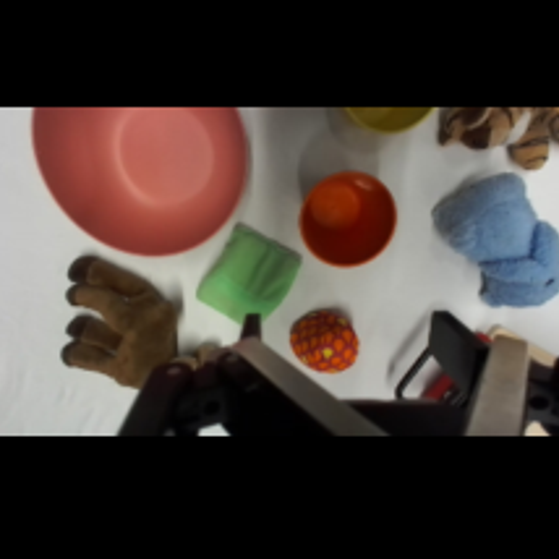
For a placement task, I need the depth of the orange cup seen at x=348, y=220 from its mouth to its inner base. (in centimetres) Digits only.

7.7

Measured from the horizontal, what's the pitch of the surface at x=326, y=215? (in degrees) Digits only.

2

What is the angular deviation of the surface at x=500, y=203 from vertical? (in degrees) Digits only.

67

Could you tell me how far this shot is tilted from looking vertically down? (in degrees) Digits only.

19

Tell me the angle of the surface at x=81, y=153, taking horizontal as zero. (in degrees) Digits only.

63

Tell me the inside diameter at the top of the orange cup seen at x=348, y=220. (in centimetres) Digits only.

7.1

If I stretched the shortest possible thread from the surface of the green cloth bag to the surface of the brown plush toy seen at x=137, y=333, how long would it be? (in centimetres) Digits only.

2.8

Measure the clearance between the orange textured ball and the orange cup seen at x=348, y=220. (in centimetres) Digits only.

7.7

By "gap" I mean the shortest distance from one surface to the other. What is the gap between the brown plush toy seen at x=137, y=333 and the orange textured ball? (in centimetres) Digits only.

12.4

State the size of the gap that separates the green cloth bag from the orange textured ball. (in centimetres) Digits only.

4.2

